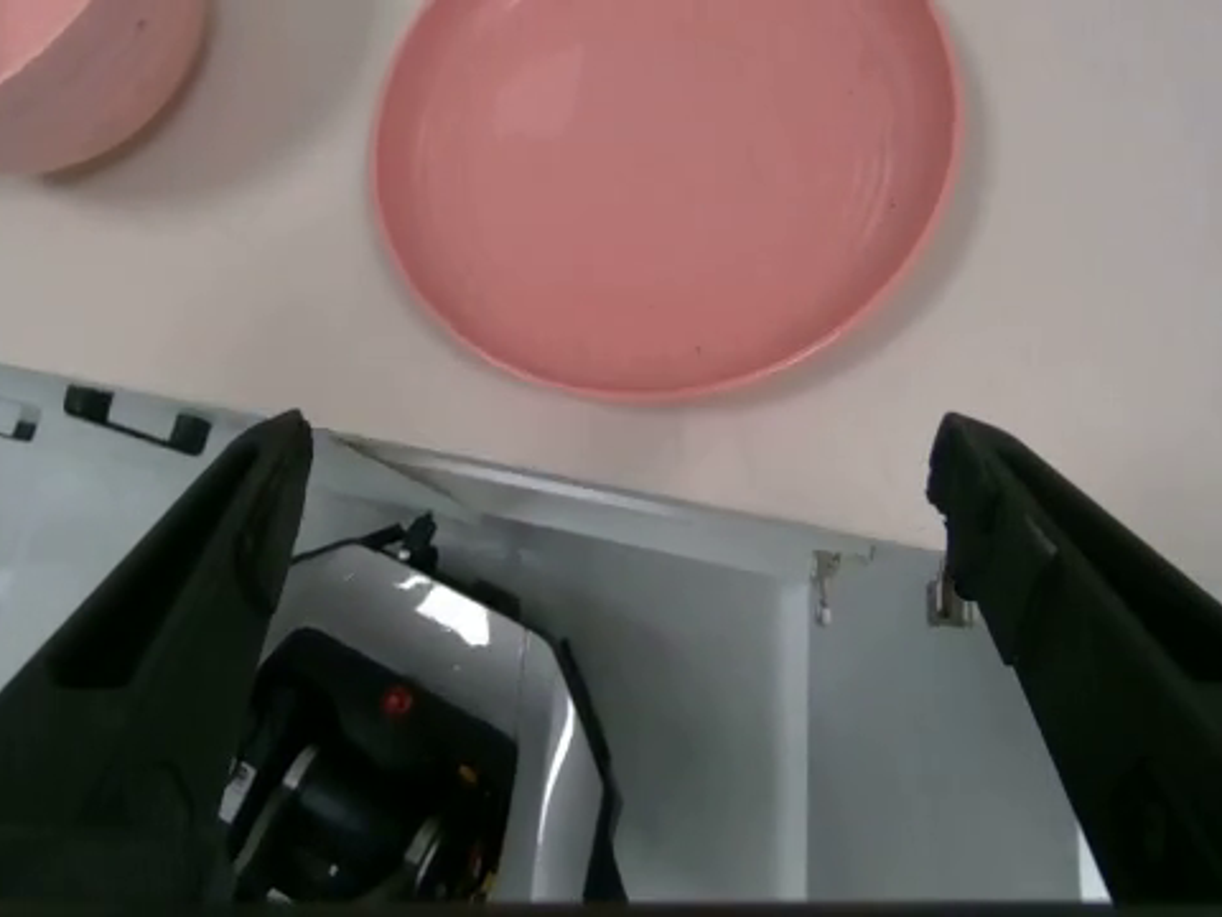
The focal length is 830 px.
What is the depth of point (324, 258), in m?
0.275
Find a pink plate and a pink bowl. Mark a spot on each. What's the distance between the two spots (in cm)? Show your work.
Pink plate: pixel (665, 164), depth ≈ 25.9 cm
Pink bowl: pixel (26, 110), depth ≈ 23.5 cm
Difference in the image plane ≈ 18.7 cm
Depth difference = 25.9 − 23.5 = 2.4 cm
Distance = √(difference in the image plane² + depth difference²) = √(18.7² + 2.4²) = 18.9 cm
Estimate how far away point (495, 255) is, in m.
0.262
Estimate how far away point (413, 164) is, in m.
0.264
